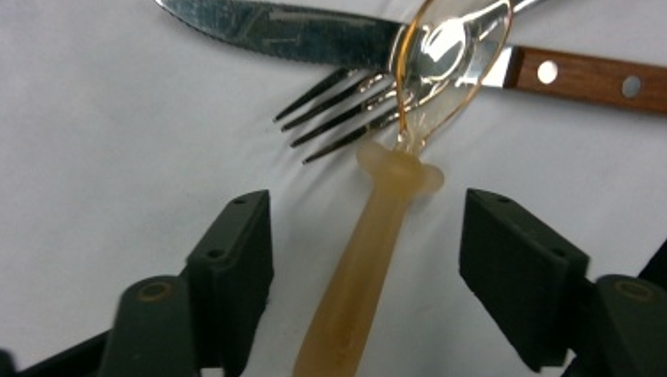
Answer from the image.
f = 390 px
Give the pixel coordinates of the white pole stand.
I can't see the white pole stand here.

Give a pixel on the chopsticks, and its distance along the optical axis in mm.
I'd need a view that shows the chopsticks, and this one doesn't.

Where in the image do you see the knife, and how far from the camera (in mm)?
(315, 36), 115 millimetres

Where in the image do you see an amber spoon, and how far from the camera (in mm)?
(377, 245), 114 millimetres

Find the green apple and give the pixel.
I don't see the green apple anywhere in the frame.

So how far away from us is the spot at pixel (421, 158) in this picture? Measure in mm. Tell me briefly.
Looks like 122 millimetres.

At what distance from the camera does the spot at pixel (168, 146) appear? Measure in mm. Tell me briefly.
Somewhere near 117 millimetres.

